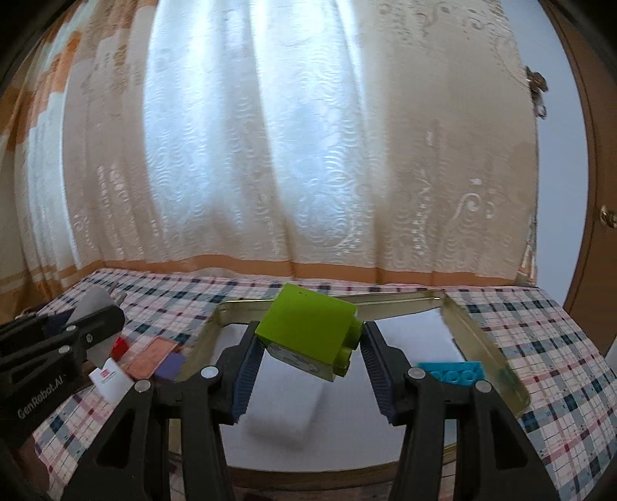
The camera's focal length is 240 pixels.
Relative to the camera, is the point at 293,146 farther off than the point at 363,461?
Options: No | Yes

Yes

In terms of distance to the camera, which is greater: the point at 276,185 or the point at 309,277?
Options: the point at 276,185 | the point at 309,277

the point at 309,277

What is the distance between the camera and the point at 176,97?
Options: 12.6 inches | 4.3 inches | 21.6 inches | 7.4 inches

12.6 inches

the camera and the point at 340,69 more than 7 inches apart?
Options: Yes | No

Yes

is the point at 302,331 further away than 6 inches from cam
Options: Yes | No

No

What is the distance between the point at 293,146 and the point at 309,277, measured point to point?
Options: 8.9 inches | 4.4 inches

8.9 inches

